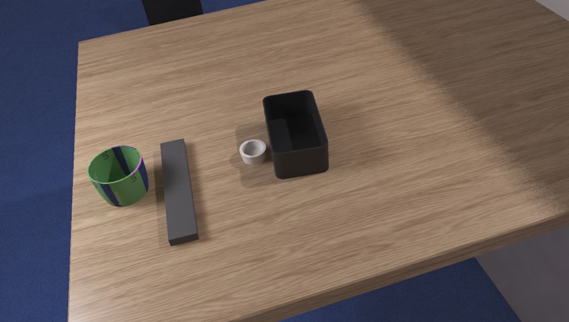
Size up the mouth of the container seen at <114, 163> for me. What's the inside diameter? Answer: 0.06m
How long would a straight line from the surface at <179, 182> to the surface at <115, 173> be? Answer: 0.09m
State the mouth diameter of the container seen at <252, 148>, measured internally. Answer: 0.03m
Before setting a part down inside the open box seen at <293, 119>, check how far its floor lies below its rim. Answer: 0.04m
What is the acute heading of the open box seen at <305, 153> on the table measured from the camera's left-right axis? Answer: 82°
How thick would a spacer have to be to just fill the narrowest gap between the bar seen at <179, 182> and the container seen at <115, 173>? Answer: 0.02m
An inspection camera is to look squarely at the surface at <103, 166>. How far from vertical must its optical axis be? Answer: 86°
